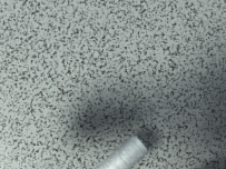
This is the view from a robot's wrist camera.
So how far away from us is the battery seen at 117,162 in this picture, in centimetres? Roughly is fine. 18
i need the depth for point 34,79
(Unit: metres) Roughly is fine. 0.19
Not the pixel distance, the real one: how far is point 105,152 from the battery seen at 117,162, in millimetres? 16
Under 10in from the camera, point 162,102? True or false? True
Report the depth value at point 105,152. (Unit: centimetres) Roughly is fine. 19
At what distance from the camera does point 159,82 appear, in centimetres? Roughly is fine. 20
